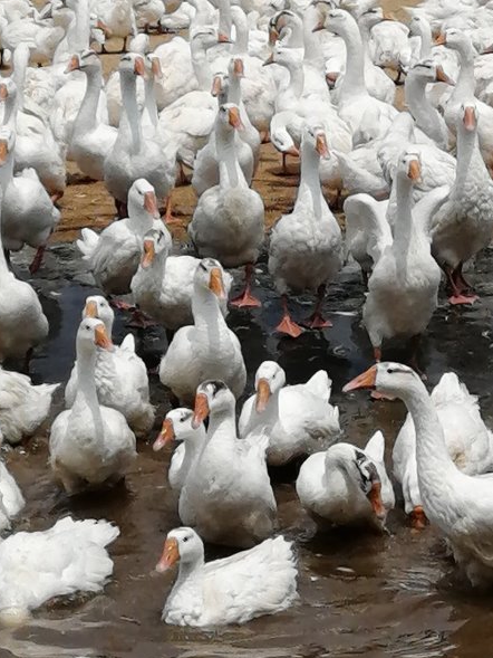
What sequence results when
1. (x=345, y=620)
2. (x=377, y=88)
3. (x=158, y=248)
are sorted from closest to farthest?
(x=345, y=620)
(x=158, y=248)
(x=377, y=88)

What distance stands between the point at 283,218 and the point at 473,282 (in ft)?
4.81

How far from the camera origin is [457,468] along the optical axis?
7.87m

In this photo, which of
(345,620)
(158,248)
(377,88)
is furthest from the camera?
(377,88)

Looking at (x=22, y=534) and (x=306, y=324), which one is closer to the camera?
(x=22, y=534)

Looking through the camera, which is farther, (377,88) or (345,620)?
(377,88)

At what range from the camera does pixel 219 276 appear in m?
8.82

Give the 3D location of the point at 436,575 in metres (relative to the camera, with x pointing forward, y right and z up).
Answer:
(7.56, 0.74, -0.96)

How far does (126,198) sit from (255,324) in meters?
1.77

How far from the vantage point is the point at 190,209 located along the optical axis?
12597 mm

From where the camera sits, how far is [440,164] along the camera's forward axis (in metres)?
10.9

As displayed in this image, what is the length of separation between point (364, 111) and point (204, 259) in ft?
12.3

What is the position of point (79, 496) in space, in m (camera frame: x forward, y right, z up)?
(8.47, -0.73, -0.73)

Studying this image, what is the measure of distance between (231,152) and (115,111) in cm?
264

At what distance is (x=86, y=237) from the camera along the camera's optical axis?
35.3ft

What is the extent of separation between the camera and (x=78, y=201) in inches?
509

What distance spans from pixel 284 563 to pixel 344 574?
1.45 feet

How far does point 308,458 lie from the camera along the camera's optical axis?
815 cm

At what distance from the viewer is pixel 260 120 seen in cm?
1322

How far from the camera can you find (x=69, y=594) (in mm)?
7323

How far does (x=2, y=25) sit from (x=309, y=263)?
669cm

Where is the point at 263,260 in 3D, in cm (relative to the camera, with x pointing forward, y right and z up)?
(1169, 10, 41)

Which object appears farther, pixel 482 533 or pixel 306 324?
pixel 306 324
